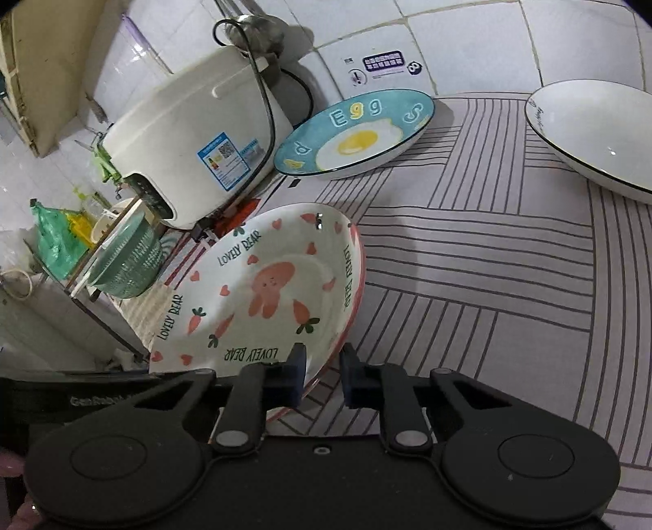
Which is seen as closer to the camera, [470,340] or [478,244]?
[470,340]

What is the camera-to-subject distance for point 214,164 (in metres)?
0.336

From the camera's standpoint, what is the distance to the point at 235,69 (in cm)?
32.0

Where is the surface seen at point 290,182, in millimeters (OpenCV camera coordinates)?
(-36, -119, 346)

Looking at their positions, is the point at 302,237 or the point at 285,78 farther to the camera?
the point at 285,78

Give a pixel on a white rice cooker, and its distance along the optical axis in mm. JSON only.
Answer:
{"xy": [191, 138], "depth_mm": 308}

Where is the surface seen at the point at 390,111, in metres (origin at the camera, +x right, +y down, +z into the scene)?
(0.091, -0.220, 0.339)

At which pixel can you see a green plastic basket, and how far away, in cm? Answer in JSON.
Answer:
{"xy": [126, 261], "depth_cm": 34.7}

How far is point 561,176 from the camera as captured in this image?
14.1 centimetres

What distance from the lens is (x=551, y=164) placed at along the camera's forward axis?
0.151 metres

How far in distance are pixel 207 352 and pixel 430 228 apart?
17.1 cm

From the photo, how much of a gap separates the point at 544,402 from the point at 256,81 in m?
0.450

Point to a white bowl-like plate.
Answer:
(595,135)

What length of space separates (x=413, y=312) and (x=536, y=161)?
0.149m

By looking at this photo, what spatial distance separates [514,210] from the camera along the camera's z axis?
147mm

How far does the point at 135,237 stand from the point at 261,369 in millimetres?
368

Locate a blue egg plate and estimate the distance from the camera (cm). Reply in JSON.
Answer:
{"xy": [354, 135], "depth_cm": 35.0}

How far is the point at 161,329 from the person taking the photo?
21.1 centimetres

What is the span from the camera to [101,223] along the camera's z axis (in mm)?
644

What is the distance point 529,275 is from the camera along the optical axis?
118 millimetres
